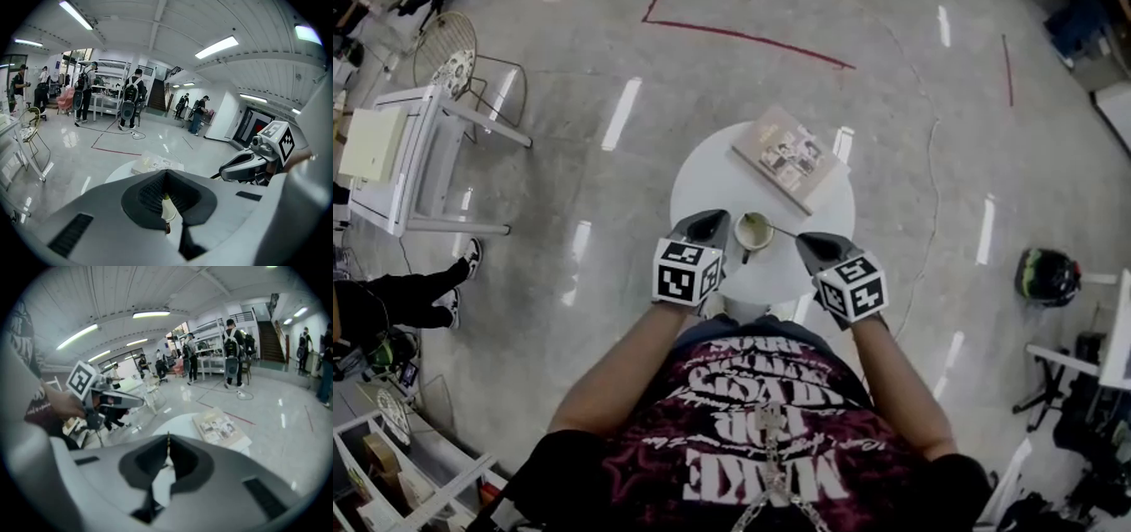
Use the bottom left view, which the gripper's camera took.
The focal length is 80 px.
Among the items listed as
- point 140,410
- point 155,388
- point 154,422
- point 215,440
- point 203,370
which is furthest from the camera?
point 203,370

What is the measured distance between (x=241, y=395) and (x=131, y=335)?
509.5 cm

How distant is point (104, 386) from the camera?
0.535 feet

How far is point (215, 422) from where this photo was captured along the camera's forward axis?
1.127 feet

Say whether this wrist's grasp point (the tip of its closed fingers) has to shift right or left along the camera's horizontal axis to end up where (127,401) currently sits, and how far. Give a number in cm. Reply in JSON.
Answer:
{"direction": "left", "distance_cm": 9.6}

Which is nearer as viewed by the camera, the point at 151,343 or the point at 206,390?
the point at 206,390

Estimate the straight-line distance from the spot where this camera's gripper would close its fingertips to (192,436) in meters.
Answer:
0.321

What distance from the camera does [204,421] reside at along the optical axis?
0.373 m

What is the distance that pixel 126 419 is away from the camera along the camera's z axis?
1.967 meters

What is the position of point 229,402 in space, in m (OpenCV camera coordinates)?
(1.210, 0.114, 1.325)

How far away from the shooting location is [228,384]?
1831mm

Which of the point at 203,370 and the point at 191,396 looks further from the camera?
the point at 203,370

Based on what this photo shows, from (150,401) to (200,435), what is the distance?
1332 millimetres

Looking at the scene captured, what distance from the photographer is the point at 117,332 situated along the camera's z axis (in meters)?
2.373

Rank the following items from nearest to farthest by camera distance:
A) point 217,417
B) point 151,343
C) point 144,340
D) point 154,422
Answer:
point 217,417 → point 154,422 → point 144,340 → point 151,343

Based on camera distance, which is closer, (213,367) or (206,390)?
(206,390)

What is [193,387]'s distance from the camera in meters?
2.351

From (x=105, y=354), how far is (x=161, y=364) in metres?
4.044

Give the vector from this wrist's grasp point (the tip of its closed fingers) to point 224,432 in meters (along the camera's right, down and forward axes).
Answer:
(0.253, 0.105, 0.176)

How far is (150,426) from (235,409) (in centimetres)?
165.7

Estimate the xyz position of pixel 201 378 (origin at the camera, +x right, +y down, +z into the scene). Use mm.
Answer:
(1252, -704, 2831)

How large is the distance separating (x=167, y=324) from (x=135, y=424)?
4.995m

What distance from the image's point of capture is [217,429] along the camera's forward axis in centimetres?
30.7

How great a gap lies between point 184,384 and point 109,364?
16.481 feet

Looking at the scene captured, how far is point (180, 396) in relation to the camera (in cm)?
211.9

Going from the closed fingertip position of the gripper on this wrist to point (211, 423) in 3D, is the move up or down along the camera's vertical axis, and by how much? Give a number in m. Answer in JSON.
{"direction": "down", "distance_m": 0.080}

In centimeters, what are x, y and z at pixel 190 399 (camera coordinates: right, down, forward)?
(51.6, 7.6, 186.7)
